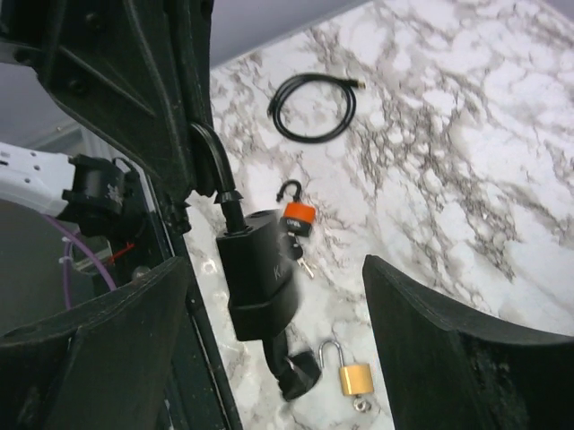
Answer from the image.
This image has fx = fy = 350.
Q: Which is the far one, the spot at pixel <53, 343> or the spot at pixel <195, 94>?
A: The spot at pixel <195, 94>
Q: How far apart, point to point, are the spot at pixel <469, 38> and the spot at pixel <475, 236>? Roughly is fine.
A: About 36 centimeters
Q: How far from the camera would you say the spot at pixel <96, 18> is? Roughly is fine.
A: About 14 centimeters
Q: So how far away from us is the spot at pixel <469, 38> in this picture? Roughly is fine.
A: About 59 centimeters
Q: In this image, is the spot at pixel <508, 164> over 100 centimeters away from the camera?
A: No
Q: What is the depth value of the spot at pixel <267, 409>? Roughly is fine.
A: About 42 centimeters
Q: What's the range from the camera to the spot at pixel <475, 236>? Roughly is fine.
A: About 46 centimeters
